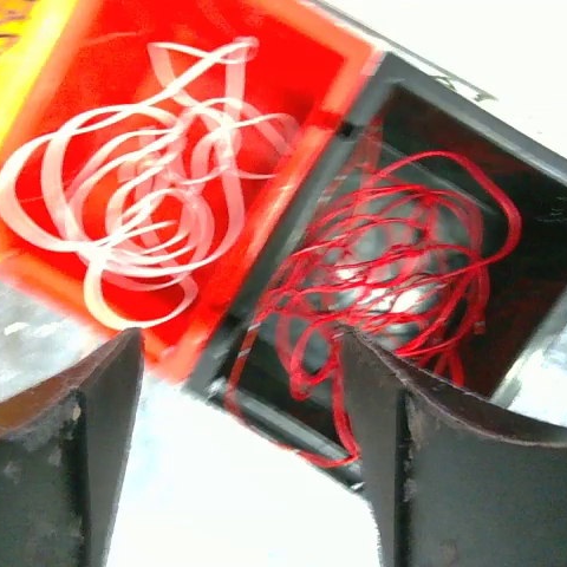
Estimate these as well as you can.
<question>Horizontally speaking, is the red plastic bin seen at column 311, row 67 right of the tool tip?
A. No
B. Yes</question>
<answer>B</answer>
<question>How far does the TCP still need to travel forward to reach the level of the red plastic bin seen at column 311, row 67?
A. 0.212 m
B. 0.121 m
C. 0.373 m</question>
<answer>B</answer>
